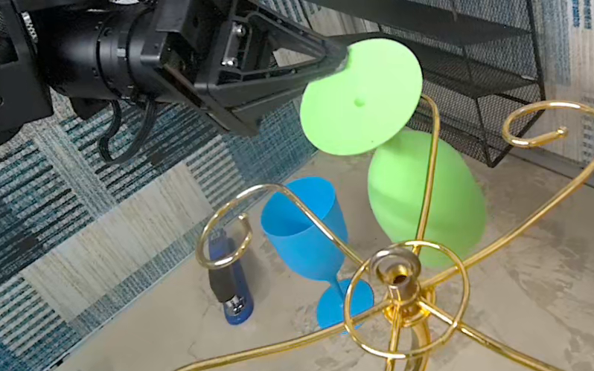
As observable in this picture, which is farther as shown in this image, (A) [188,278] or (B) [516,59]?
(A) [188,278]

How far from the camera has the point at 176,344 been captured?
71.6 cm

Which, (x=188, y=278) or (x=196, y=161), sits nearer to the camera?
(x=188, y=278)

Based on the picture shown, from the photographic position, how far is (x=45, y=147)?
74.0 cm

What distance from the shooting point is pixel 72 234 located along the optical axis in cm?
80.3

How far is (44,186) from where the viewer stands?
75.8cm

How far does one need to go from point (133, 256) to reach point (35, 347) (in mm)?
170

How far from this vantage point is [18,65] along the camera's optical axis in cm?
31.6

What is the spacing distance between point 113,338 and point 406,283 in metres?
0.65

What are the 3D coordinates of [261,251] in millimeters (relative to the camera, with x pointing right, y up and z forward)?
(-44, -87, 777)

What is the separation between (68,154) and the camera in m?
0.76

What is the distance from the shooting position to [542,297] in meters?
0.54

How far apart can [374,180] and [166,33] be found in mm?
150

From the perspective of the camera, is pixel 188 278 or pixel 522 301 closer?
pixel 522 301

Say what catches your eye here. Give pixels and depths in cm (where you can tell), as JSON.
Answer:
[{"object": "rack", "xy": [398, 281], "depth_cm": 21.8}, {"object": "wine glass", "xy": [361, 99]}]

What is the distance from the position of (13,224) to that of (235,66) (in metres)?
0.57

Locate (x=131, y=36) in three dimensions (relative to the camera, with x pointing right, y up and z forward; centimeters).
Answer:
(-9.7, 8.6, 31.8)

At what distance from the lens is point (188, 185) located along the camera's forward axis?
2.858ft
